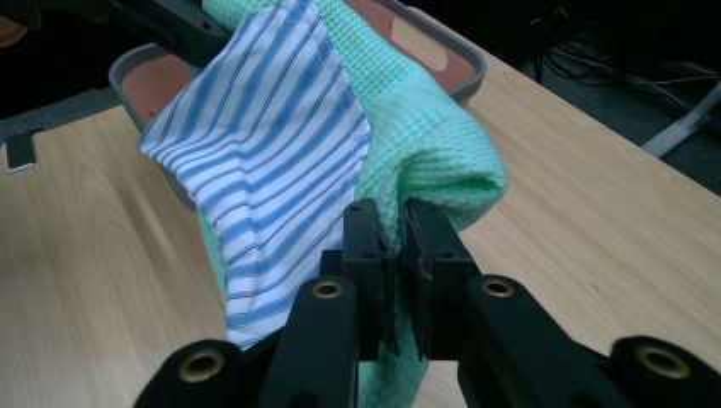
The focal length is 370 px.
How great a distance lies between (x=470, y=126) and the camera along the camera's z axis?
9.8 cm

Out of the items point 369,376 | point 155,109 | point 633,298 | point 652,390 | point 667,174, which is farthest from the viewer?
point 667,174

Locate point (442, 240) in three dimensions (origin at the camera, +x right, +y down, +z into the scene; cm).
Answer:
(1.8, 0.8, 7.9)

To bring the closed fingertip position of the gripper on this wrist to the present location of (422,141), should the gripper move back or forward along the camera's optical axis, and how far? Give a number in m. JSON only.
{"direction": "back", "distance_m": 0.018}

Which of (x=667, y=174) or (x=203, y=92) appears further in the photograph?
(x=667, y=174)

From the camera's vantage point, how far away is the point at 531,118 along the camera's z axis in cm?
40.6

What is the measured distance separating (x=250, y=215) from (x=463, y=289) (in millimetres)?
77

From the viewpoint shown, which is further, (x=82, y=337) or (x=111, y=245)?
(x=111, y=245)

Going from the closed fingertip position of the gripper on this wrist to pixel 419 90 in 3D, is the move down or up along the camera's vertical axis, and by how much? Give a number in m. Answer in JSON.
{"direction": "up", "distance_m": 0.041}

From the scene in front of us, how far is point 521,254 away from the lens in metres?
0.306

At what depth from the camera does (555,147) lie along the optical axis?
1.248 feet

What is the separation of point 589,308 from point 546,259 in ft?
0.153

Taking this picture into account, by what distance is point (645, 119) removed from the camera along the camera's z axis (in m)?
1.401

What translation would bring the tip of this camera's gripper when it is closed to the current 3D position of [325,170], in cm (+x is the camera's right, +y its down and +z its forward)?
(-2.0, -1.9, 0.8)

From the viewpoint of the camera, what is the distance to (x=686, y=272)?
30.1 centimetres

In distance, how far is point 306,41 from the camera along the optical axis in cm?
12.4

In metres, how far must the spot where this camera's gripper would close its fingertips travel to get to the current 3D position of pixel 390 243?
0.021

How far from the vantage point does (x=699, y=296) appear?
28.9 centimetres

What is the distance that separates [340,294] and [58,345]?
28.4 cm

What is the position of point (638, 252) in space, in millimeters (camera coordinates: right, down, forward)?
(238, 40, 311)

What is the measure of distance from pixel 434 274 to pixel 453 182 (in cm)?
3.1

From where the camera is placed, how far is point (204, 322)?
0.863ft

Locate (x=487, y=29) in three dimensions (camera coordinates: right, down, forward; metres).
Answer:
(0.519, -0.710, 1.486)

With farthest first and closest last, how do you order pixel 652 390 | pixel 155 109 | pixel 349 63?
pixel 155 109, pixel 349 63, pixel 652 390

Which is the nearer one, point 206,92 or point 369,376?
point 369,376

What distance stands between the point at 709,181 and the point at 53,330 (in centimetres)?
170.6

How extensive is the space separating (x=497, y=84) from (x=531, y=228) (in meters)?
0.204
